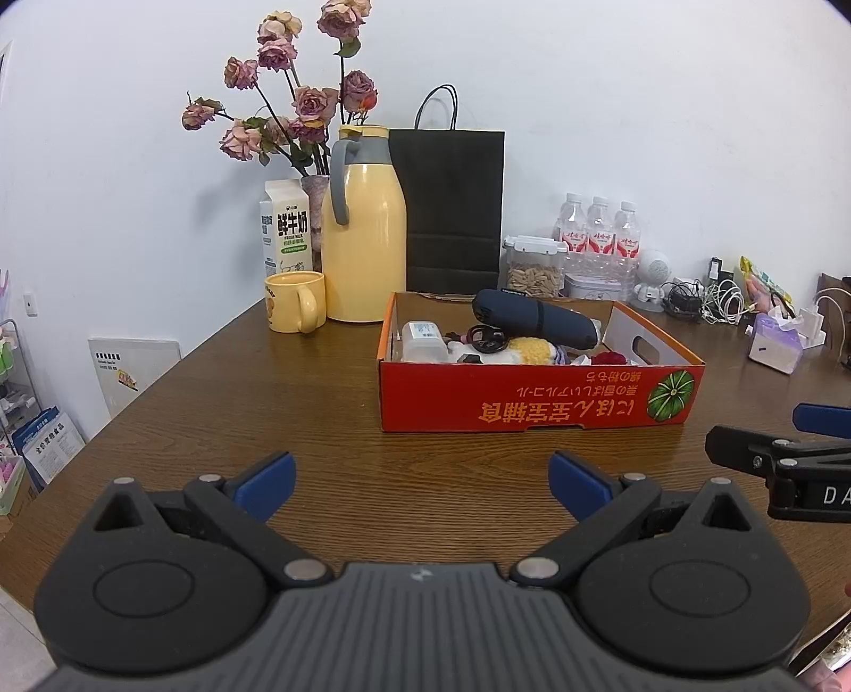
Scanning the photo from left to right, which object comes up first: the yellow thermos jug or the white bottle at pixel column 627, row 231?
The yellow thermos jug.
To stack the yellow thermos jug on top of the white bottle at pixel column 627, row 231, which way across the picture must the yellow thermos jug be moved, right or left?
Right.
